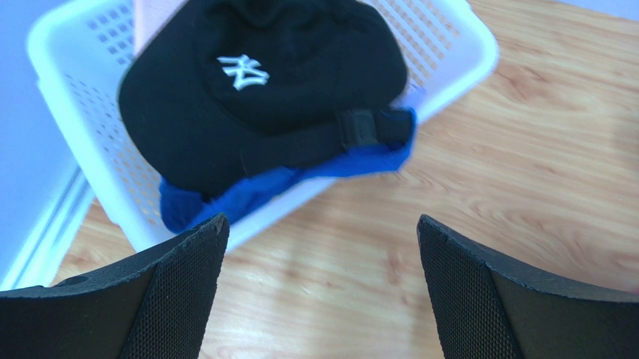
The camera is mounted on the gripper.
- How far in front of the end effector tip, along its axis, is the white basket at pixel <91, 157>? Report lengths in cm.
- 8.8 cm.
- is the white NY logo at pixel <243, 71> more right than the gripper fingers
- Nope.
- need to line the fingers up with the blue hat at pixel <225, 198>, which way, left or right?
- Left.
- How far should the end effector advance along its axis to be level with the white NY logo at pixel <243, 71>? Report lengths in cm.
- 14.2 cm.
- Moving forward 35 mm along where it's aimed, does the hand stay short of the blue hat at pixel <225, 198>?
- Yep.
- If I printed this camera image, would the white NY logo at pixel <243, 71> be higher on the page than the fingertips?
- Yep.
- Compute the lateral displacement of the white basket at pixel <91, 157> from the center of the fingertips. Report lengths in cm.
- 17.7 cm to the left.
